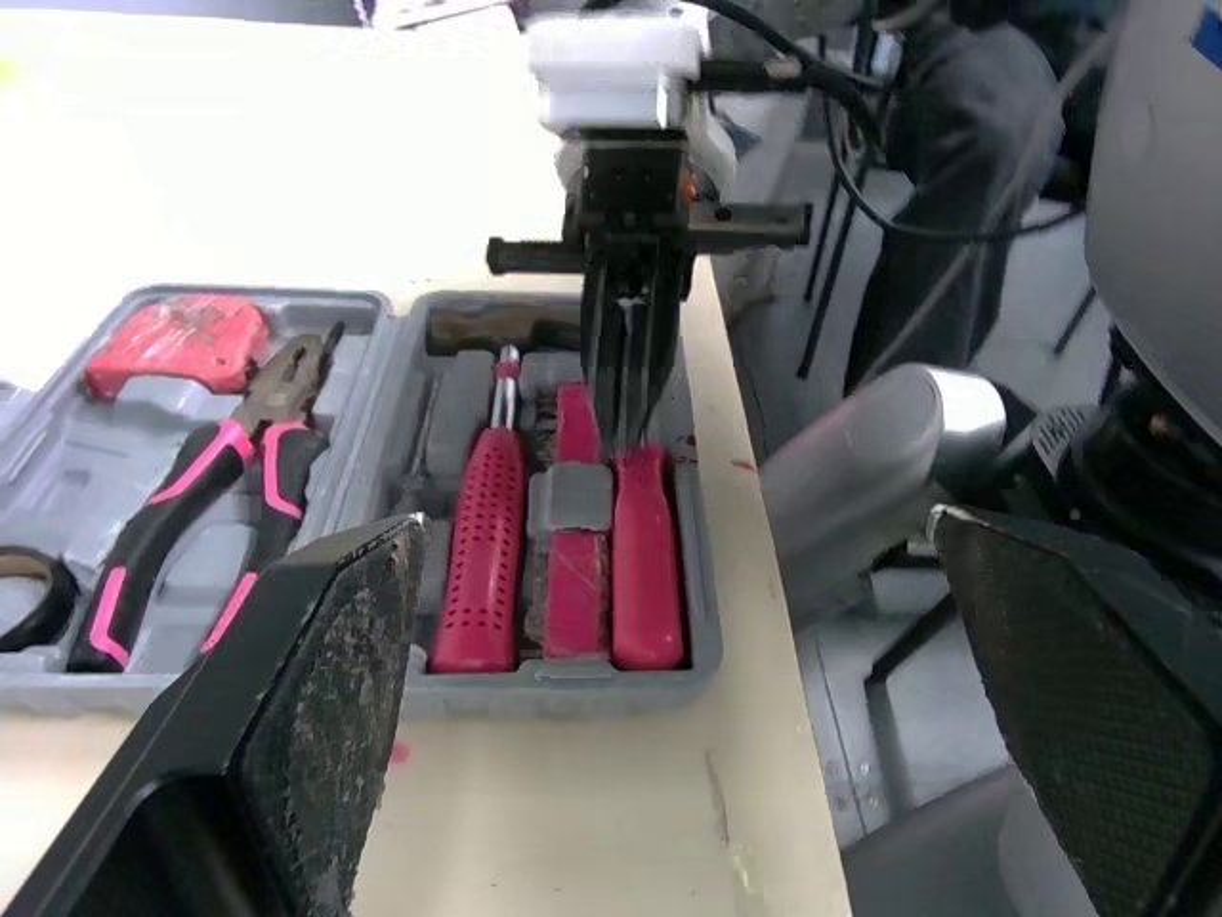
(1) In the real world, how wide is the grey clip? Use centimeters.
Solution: The grey clip: about 2.7cm.
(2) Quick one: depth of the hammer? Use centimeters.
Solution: 24.2cm, roughly.
